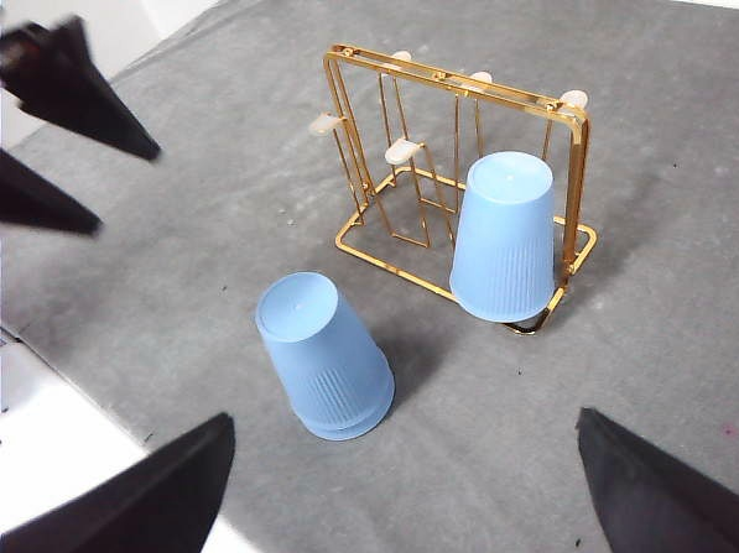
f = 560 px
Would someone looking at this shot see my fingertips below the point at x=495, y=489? no
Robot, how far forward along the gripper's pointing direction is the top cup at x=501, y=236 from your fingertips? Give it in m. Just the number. 0.260
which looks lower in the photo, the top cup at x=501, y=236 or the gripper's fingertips the gripper's fingertips
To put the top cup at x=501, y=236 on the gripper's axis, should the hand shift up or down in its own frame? down
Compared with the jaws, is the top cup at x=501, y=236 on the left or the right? right
